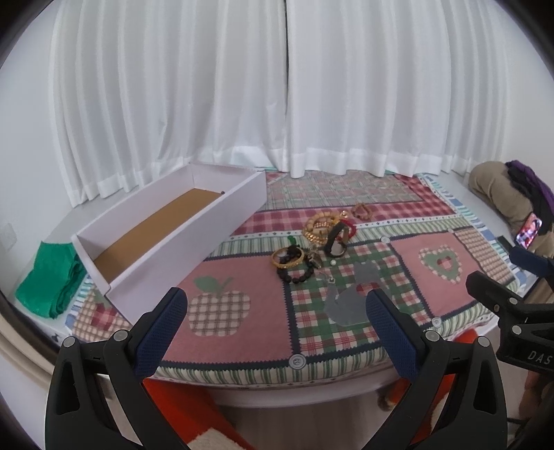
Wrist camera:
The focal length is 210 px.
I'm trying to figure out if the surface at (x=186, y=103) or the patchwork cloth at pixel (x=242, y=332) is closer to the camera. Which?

It's the patchwork cloth at pixel (x=242, y=332).

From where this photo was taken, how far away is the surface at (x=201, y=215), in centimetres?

It's about 40 cm away.

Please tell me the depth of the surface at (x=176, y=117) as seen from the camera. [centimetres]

That's 67 cm.

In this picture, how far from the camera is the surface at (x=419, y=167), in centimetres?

About 77 cm.

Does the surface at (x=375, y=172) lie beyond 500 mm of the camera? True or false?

True

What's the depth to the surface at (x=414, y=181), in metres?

Its depth is about 0.71 m.

